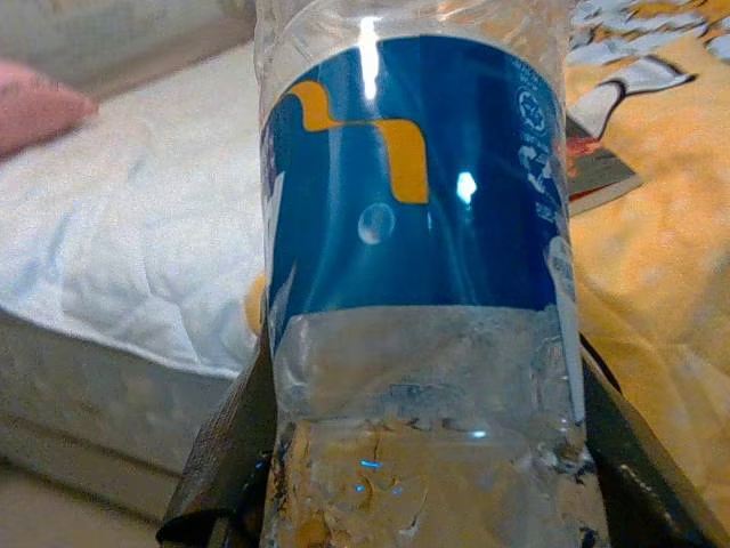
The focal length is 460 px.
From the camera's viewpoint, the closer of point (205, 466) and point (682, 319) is point (205, 466).
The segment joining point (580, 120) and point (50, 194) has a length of 68.4 cm.
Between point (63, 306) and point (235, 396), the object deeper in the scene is point (63, 306).
